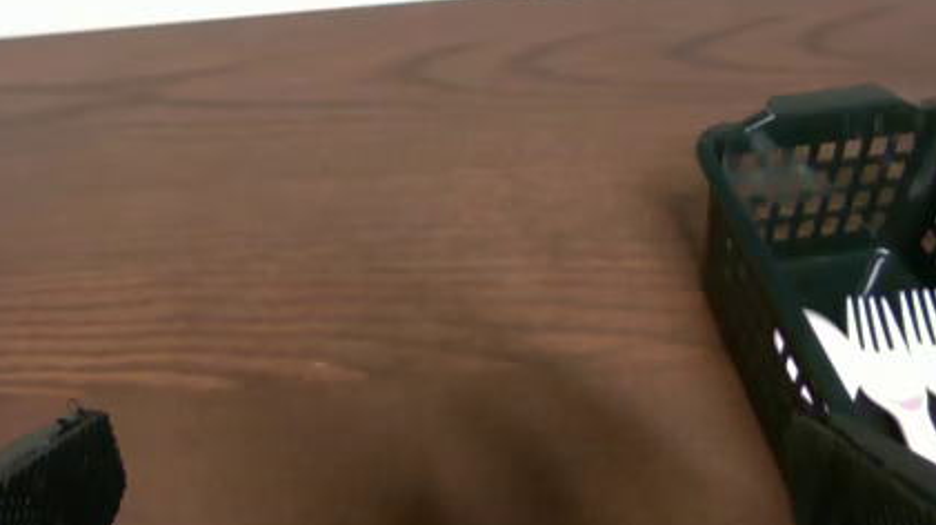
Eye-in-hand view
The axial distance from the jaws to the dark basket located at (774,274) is 148 millimeters.
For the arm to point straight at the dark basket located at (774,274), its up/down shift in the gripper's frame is 66 millimeters down.
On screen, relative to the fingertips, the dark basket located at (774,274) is higher.
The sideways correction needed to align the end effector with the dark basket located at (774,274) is 118 millimeters to the right.
